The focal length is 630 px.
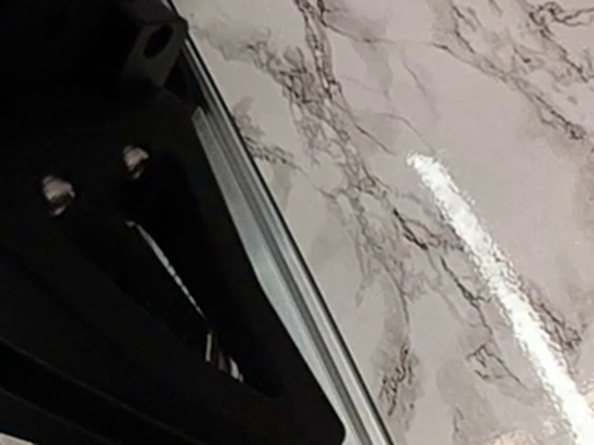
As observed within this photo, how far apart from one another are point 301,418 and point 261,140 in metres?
0.331

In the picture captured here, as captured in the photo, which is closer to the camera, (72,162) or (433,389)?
(72,162)

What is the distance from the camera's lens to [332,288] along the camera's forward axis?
374 mm

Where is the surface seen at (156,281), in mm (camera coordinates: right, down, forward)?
(-29, 12, 129)

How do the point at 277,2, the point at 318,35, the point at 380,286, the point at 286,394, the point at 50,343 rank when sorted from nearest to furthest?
the point at 50,343 → the point at 286,394 → the point at 380,286 → the point at 318,35 → the point at 277,2

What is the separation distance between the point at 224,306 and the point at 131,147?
0.034 meters

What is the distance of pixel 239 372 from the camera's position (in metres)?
0.112

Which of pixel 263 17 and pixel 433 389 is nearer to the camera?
pixel 433 389

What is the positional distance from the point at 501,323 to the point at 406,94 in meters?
0.133

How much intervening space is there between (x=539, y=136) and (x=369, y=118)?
10.6 cm

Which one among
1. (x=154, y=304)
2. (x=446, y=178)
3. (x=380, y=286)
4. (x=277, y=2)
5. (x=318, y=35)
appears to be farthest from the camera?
(x=277, y=2)

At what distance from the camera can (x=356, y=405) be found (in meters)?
0.358

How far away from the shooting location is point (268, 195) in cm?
41.5

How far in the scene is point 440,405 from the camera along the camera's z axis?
0.320 m

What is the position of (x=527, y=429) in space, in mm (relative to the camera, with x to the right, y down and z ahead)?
(114, 100, 285)

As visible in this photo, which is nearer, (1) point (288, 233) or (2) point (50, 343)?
(2) point (50, 343)

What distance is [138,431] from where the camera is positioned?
0.101m

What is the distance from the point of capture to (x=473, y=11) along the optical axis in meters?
0.312

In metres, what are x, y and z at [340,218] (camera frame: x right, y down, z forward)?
(0.025, -0.002, 0.373)

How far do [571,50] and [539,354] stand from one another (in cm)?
14.3

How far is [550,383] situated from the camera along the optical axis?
10.97 inches

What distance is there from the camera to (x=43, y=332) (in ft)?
0.276

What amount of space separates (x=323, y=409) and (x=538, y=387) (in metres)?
0.211
